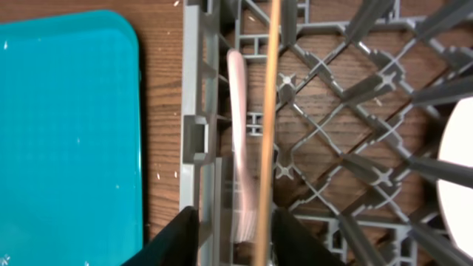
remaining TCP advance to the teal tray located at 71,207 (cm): 14.5
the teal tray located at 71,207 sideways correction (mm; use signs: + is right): -194
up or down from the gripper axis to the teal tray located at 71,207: down
